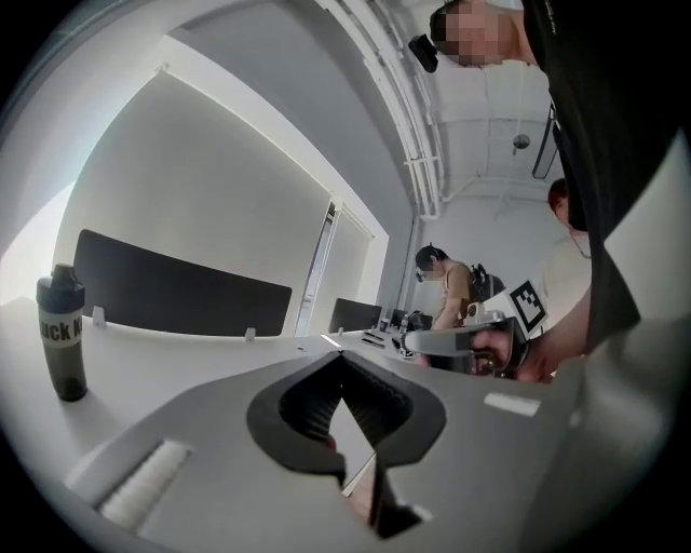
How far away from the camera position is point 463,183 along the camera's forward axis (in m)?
2.52

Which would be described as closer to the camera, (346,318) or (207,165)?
(207,165)

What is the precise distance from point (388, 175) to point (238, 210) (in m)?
1.76

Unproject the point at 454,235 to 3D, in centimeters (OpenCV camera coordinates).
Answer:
(208.3, -72.6, 271.9)

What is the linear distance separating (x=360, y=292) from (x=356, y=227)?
0.71 m

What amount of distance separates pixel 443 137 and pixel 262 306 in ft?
10.30

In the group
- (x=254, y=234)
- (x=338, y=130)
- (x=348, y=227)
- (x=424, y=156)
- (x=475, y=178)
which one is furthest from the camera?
(x=475, y=178)

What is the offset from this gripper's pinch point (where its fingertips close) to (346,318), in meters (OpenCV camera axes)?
(0.002, 0.265, 1.039)

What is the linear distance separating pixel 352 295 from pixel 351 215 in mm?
813

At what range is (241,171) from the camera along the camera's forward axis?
621 mm

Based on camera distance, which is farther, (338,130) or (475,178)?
(475,178)

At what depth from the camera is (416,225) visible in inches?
119.88

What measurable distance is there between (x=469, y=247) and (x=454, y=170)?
4.867ft

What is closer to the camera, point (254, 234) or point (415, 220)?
point (254, 234)

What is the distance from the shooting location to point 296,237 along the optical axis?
3.167 feet

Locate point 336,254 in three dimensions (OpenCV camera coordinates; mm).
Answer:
(-71, -170, 1393)

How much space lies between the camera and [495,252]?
7.381ft

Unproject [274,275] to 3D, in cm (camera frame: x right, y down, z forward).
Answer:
(-39.4, 1.1, 87.6)

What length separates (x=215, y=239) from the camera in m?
0.59

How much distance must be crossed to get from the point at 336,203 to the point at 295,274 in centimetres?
73.1

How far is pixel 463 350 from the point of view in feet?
0.46

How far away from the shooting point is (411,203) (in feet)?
9.27

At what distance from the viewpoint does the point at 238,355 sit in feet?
1.48

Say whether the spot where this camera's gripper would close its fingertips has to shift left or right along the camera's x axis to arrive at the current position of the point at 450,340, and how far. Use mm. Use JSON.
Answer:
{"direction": "right", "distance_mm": 104}

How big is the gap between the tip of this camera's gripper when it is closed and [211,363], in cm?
49.7

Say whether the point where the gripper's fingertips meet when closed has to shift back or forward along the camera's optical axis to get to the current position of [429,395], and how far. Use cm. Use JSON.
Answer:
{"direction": "back", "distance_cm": 5.8}

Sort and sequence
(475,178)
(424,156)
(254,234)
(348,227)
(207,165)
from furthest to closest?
(475,178) > (424,156) > (348,227) > (254,234) > (207,165)
